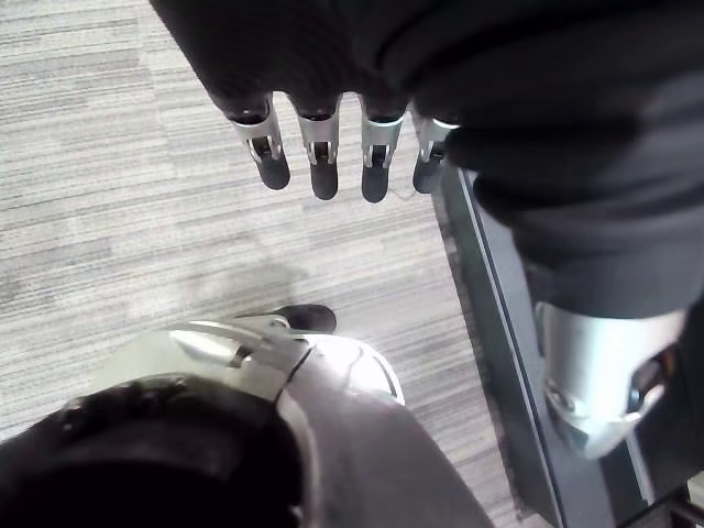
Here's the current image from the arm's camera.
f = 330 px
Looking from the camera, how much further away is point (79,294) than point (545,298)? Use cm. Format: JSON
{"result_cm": 44.4}
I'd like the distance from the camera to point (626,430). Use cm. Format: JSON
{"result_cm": 9.4}
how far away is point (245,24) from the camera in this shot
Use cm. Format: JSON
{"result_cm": 7.2}
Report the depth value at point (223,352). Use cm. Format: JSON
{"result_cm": 18.7}
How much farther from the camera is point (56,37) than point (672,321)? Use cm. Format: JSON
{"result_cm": 47.6}
